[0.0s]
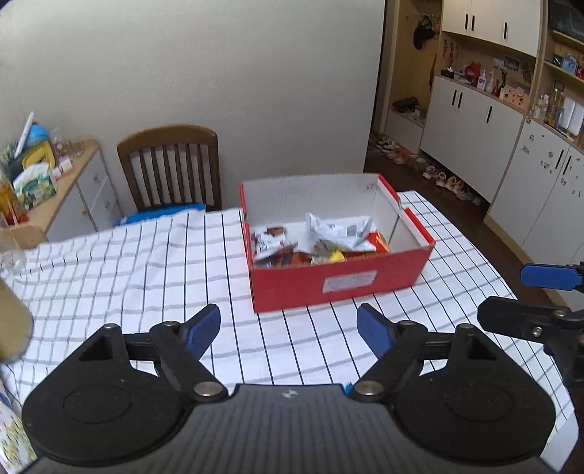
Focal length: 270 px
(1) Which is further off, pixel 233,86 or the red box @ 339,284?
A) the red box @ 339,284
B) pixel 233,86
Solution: B)
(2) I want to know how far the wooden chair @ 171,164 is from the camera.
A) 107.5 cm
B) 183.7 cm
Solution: A)
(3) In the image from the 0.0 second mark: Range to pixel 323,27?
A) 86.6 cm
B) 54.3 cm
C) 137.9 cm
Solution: A)
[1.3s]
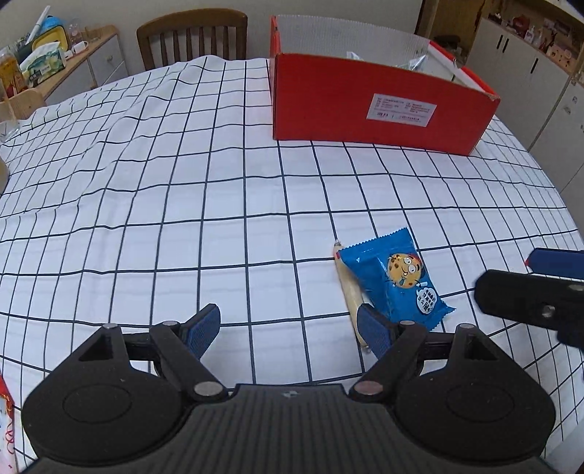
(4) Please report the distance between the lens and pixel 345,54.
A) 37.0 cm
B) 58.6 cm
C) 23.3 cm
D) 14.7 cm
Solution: A)
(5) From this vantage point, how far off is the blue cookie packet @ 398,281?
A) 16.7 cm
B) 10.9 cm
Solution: A)
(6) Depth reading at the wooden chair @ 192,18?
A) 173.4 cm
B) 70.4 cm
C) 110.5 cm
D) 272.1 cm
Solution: B)
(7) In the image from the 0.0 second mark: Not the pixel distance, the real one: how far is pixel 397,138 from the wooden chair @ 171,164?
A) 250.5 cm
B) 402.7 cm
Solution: A)
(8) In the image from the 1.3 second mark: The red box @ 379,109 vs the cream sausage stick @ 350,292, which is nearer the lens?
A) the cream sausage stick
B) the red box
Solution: A)
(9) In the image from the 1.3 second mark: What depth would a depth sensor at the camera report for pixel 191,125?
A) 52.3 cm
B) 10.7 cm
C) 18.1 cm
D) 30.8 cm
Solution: D)
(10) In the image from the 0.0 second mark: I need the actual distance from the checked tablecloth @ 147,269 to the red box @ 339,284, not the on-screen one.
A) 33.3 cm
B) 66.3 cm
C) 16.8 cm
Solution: A)
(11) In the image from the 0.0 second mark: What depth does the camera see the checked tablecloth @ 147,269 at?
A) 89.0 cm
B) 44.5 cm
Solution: B)
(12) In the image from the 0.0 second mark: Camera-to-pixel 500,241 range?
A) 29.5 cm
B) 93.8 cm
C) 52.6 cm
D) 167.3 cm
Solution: D)
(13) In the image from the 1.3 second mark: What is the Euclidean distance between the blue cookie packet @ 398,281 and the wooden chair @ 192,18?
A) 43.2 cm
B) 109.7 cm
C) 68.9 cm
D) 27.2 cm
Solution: B)
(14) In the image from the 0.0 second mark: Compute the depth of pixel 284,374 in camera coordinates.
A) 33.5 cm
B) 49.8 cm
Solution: A)
